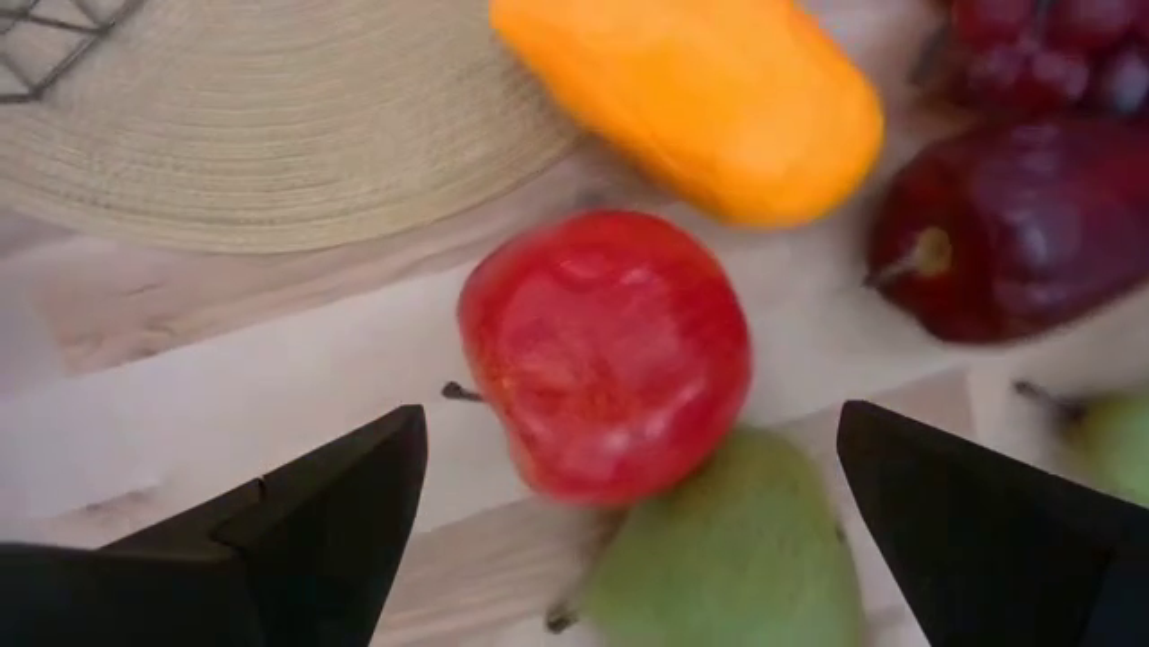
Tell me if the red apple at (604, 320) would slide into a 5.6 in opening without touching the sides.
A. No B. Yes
B
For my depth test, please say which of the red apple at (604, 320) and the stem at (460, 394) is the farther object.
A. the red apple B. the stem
B
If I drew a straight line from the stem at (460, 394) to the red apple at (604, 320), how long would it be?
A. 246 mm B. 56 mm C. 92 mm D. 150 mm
C
